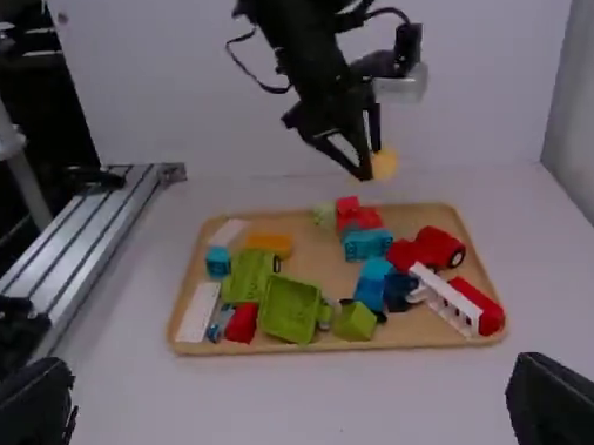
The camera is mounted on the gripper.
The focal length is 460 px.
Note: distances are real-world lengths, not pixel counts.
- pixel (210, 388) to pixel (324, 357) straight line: 4.8 in
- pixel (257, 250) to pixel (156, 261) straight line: 6.2 in
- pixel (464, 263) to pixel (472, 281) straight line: 1.3 in
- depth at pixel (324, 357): 19.5 in
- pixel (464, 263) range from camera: 23.3 in
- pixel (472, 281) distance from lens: 22.3 in
